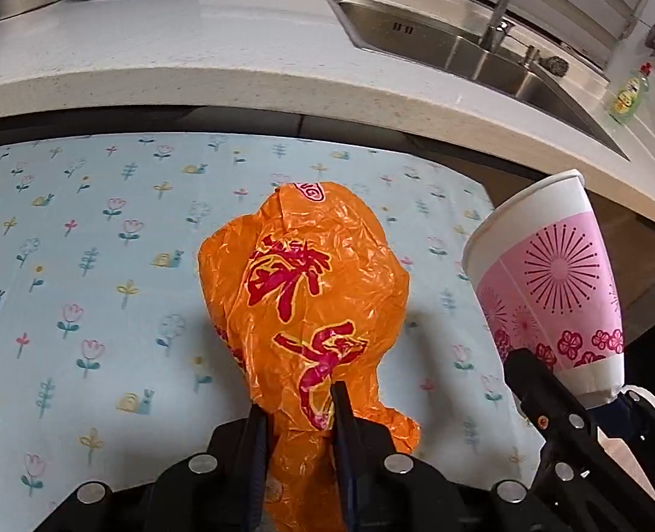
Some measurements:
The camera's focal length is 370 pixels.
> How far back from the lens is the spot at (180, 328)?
20.3 centimeters
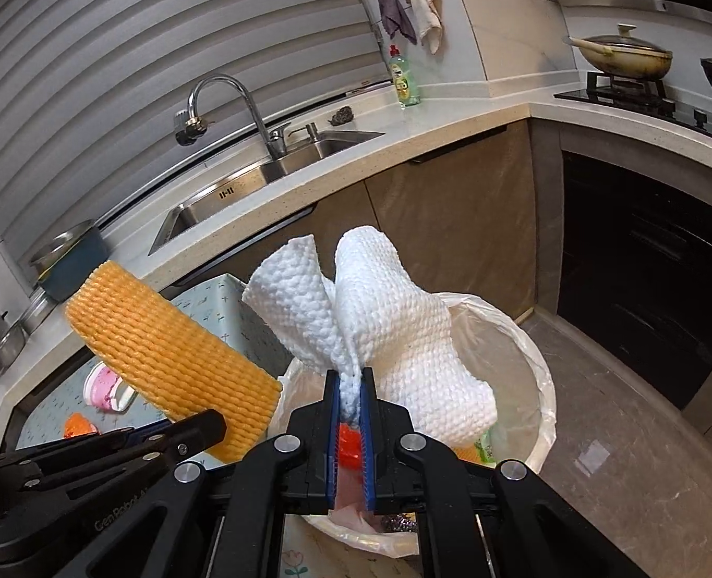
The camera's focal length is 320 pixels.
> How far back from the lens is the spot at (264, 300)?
12.4 centimeters
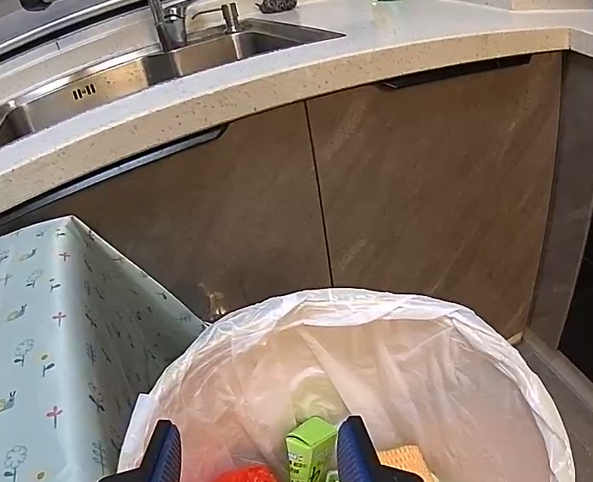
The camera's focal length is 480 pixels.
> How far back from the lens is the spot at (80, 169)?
48.5 centimeters
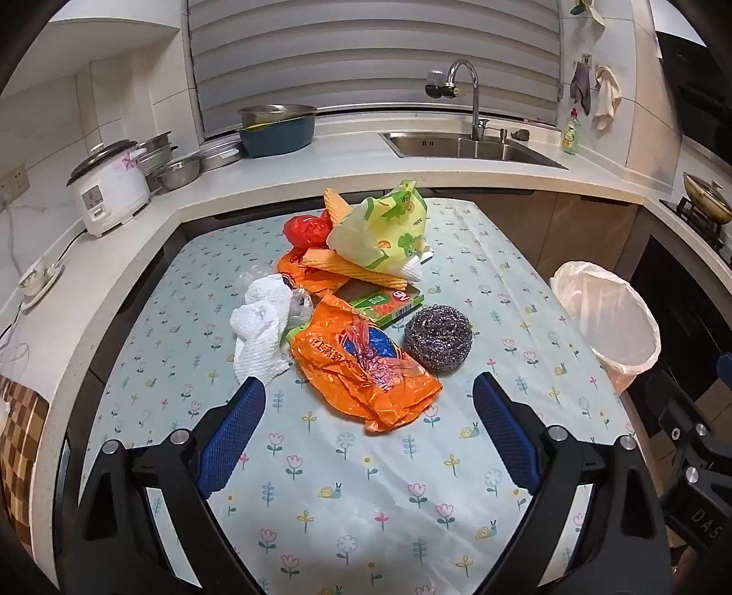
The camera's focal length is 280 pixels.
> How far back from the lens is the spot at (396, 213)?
34.0 centimeters
